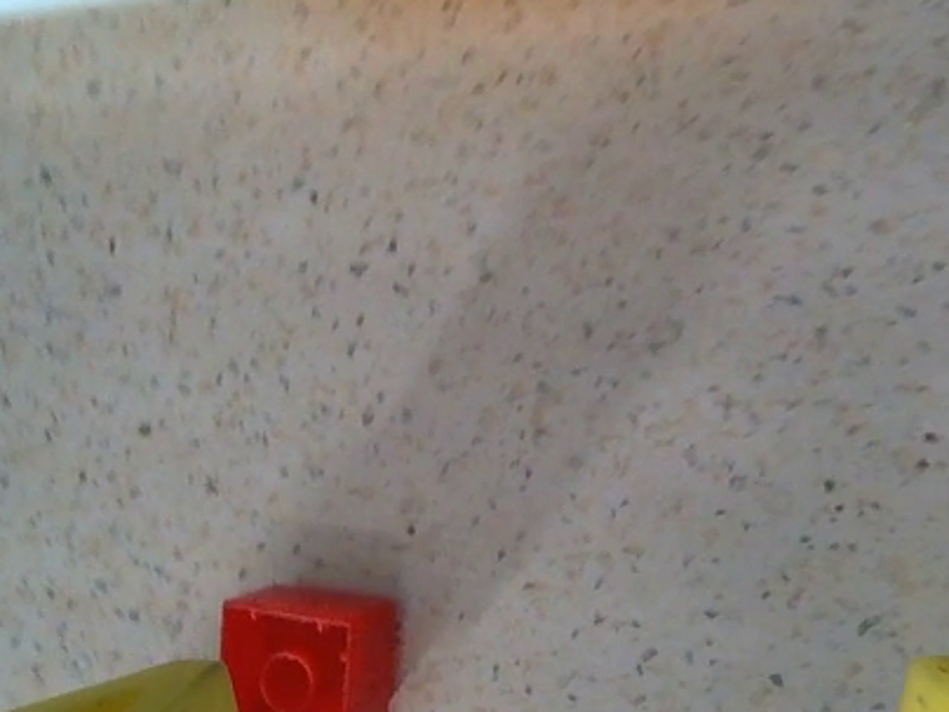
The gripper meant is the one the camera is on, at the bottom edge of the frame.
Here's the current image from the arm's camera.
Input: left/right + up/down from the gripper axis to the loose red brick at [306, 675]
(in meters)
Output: left: 0.052 m, down: 0.069 m
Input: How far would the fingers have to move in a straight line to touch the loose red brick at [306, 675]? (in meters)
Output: 0.114 m
